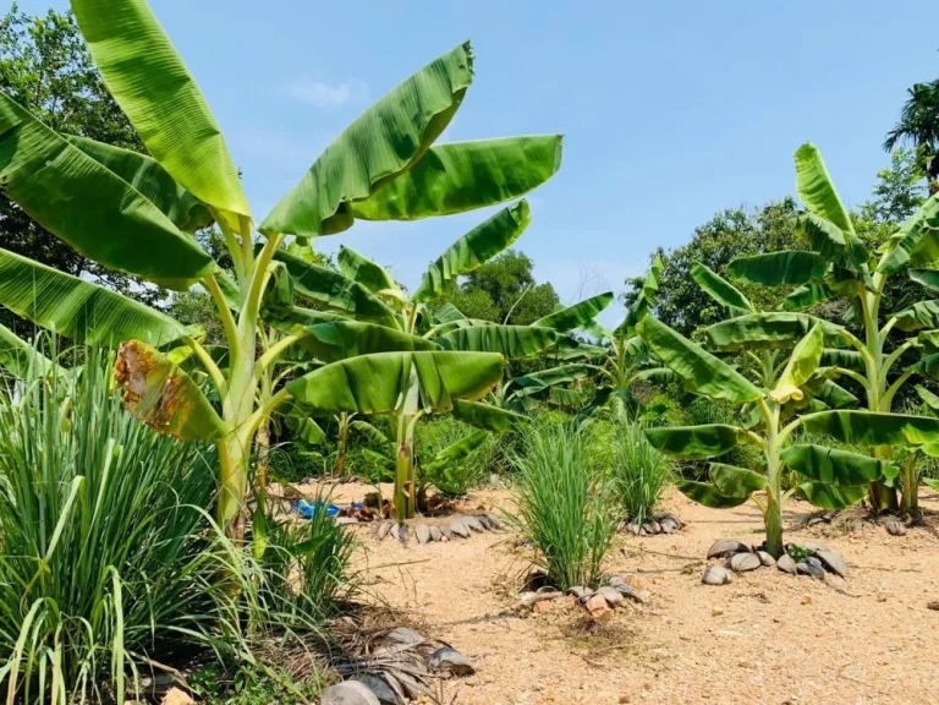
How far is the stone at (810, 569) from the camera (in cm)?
540.6
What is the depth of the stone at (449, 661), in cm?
354.1
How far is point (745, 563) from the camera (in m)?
5.578
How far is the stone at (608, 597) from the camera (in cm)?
461.7
